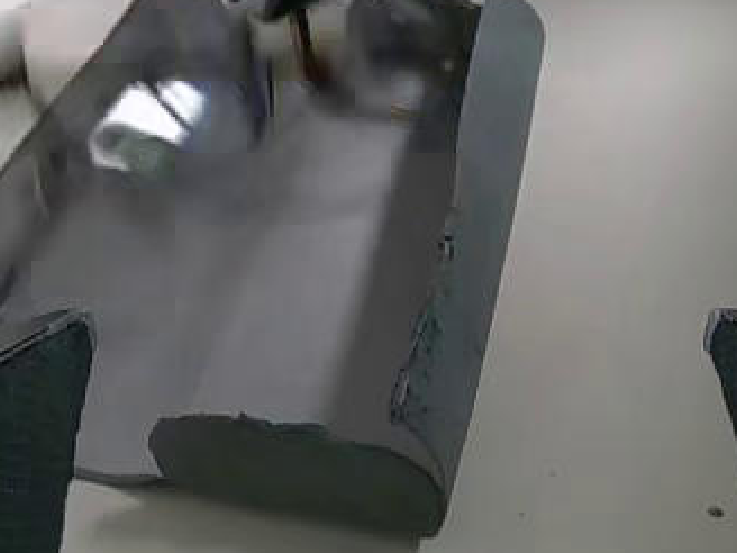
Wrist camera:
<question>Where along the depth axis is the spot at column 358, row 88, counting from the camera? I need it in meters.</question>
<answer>It's about 0.271 meters away.</answer>
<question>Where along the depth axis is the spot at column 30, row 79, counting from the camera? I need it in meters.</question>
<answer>It's about 0.273 meters away.</answer>
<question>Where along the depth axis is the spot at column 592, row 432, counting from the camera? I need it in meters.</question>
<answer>It's about 0.189 meters away.</answer>
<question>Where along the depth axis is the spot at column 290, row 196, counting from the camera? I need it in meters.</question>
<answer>It's about 0.248 meters away.</answer>
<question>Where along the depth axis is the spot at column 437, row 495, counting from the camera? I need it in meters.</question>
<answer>It's about 0.157 meters away.</answer>
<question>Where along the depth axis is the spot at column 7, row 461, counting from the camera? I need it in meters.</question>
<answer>It's about 0.076 meters away.</answer>
